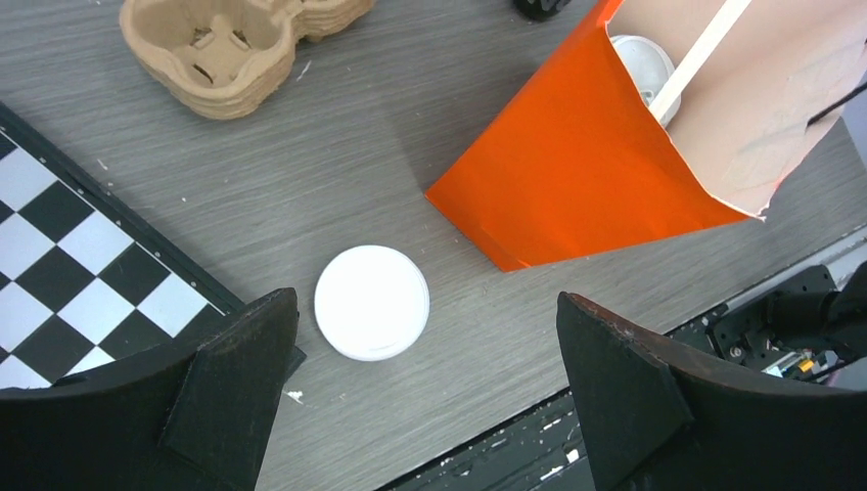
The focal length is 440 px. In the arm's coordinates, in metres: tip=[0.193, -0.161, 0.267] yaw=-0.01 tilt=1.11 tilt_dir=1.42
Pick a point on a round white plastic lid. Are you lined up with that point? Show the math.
Round white plastic lid: pixel (371, 302)
Going straight down, the gripper lands at: (357, 328)
Error right in the picture ≈ 0.011 m
Error up in the picture ≈ 0.021 m
Picture right, in the arm's axes = (cos(yaw), sin(yaw)) = (cos(-0.01), sin(-0.01)) = (1.000, -0.010)
Picture up, in the arm's axes = (-sin(yaw), cos(yaw)) = (0.010, 1.000)
Move = error right × picture right + error up × picture up = 0.011 × (1.000, -0.010) + 0.021 × (0.010, 1.000) = (0.011, 0.021) m
Goal = tip + move = (0.193, -0.161) + (0.011, 0.021) = (0.204, -0.140) m
Distance to move = √(0.011² + 0.021²) = 0.024 m
Lined up (within 0.02 m)? 0.024 ≥ 0.02, so no
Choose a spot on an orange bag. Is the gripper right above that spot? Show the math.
Orange bag: pixel (576, 183)
Going straight down, the gripper lands at: (357, 328)
Error right in the picture ≈ 0.107 m
Error up in the picture ≈ 0.077 m
Picture right, in the arm's axes = (cos(yaw), sin(yaw)) = (cos(-0.01), sin(-0.01)) = (1.000, -0.010)
Picture up, in the arm's axes = (-sin(yaw), cos(yaw)) = (0.010, 1.000)
Move = error right × picture right + error up × picture up = 0.107 × (1.000, -0.010) + 0.077 × (0.010, 1.000) = (0.108, 0.076) m
Goal = tip + move = (0.193, -0.161) + (0.108, 0.076) = (0.301, -0.085) m
Distance to move = √(0.108² + 0.076²) = 0.132 m
Lined up (within 0.02 m)? 0.132 ≥ 0.02, so no
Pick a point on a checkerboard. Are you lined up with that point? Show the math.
Checkerboard: pixel (100, 297)
Going straight down, the gripper lands at: (357, 328)
Error right in the picture ≈ -0.187 m
Error up in the picture ≈ 0.022 m
Picture right, in the arm's axes = (cos(yaw), sin(yaw)) = (cos(-0.01), sin(-0.01)) = (1.000, -0.010)
Picture up, in the arm's axes = (-sin(yaw), cos(yaw)) = (0.010, 1.000)
Move = error right × picture right + error up × picture up = -0.187 × (1.000, -0.010) + 0.022 × (0.010, 1.000) = (-0.187, 0.024) m
Goal = tip + move = (0.193, -0.161) + (-0.187, 0.024) = (0.006, -0.137) m
Distance to move = √((-0.187)² + 0.024²) = 0.189 m
Lined up (within 0.02 m)? 0.189 ≥ 0.02, so no
